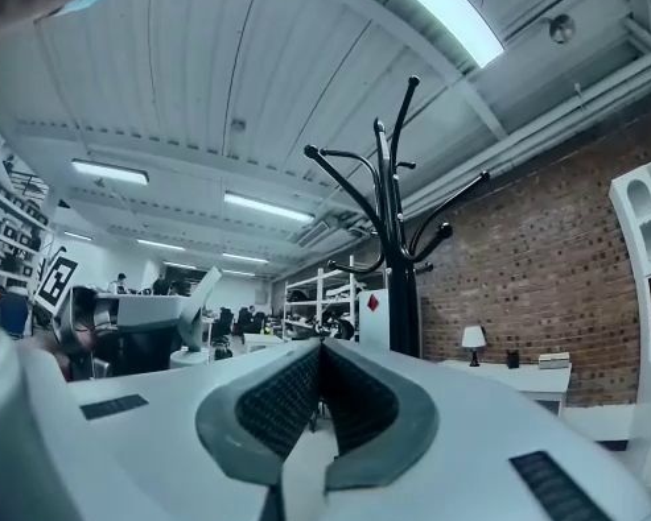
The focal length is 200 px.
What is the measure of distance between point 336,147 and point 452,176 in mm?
1242

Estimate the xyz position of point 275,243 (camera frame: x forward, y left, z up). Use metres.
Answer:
(4.550, 1.173, 0.392)

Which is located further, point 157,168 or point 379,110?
point 157,168

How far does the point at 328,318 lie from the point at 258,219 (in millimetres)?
2309

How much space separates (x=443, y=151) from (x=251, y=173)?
7.379 ft

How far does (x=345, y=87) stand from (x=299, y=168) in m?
1.167

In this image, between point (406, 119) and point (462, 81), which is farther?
point (406, 119)

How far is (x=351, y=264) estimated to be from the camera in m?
2.644

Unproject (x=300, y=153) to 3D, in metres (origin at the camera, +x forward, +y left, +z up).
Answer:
(2.015, 0.278, 1.190)

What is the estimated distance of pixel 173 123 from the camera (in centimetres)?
146.6

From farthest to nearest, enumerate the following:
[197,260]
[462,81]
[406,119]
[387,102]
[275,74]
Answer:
[197,260] > [406,119] > [387,102] > [275,74] > [462,81]

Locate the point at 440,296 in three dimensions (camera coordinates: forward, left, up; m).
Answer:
(2.167, -1.341, -0.437)

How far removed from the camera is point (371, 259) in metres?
3.363

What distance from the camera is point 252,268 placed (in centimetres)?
538.9

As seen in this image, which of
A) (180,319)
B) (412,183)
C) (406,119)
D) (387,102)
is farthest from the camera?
(412,183)

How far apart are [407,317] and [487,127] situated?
2309 millimetres

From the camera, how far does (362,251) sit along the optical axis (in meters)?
3.634

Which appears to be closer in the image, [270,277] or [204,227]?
[204,227]

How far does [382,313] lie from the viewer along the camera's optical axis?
6.993 ft

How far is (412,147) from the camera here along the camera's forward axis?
6.002ft

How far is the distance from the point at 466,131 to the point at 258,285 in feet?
20.009

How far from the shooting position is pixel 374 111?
1448 mm

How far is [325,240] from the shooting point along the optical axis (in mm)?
3942
